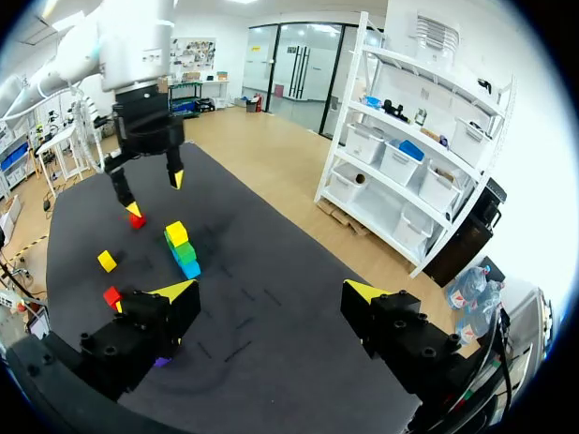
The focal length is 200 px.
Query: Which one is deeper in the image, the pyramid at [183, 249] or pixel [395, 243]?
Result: pixel [395, 243]
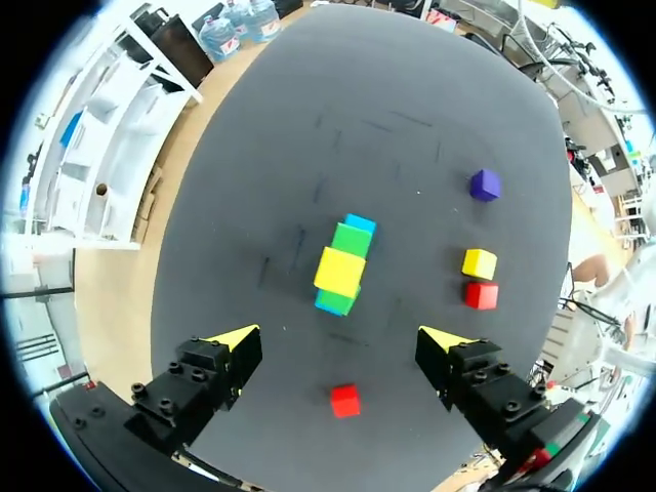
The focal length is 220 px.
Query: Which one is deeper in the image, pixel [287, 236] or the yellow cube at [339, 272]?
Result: pixel [287, 236]
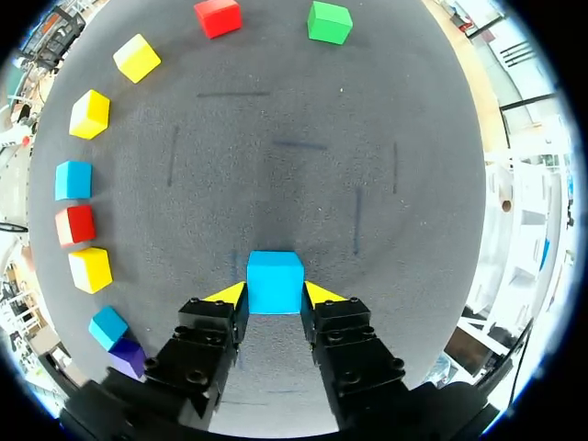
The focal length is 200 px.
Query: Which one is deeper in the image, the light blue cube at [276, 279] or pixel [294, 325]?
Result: pixel [294, 325]
